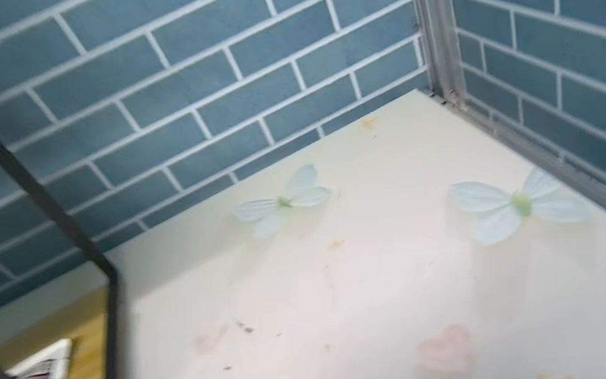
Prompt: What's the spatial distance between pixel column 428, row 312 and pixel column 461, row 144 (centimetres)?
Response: 20 centimetres

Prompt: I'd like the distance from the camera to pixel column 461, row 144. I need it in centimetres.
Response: 43 centimetres

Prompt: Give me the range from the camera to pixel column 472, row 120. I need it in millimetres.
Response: 454 millimetres

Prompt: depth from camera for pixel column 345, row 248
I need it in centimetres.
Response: 38 centimetres

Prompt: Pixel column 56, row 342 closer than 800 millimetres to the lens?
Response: yes

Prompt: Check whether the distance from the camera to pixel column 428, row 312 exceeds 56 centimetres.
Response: no

